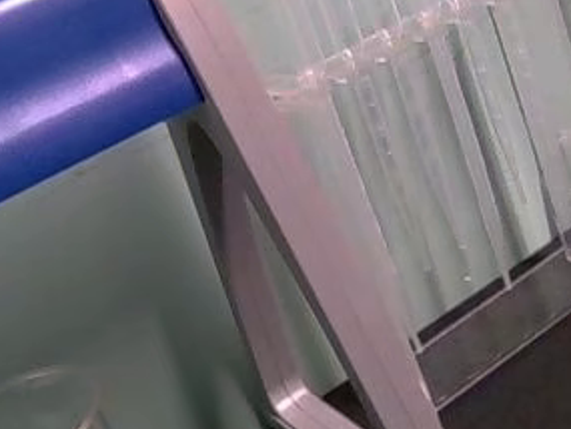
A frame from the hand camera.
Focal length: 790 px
The camera is separated from pixel (15, 19) by 25.8 centimetres.
The camera sees pixel (561, 119) at a depth of 52.9 centimetres.
From where the picture was taken, pixel (173, 261) is about 43.9 centimetres away.
Of pixel (521, 45) and pixel (55, 293), the camera is farther from pixel (521, 45).
Pixel (561, 119) and pixel (521, 45) are 5.6 centimetres apart.
In this image, the depth of pixel (385, 401) is roughly 32.3 centimetres.
